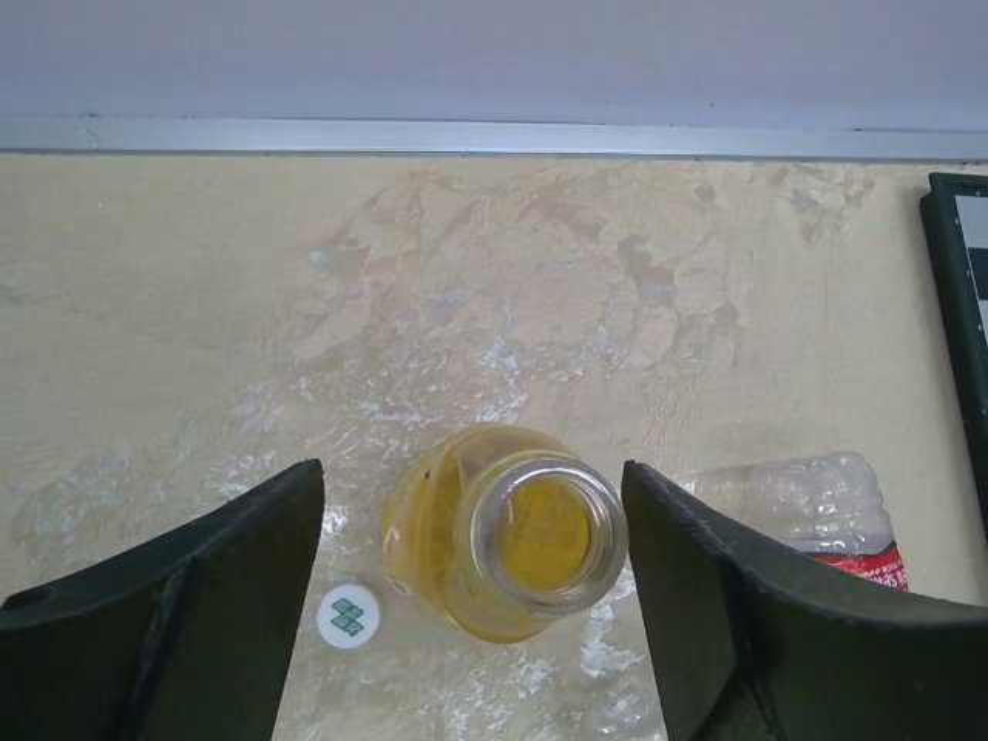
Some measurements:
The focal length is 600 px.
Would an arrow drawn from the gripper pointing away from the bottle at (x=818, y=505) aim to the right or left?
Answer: left
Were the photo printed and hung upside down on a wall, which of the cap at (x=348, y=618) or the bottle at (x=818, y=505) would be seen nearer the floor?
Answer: the bottle
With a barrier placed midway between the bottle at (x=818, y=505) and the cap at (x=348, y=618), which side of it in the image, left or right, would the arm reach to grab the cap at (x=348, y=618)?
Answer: left
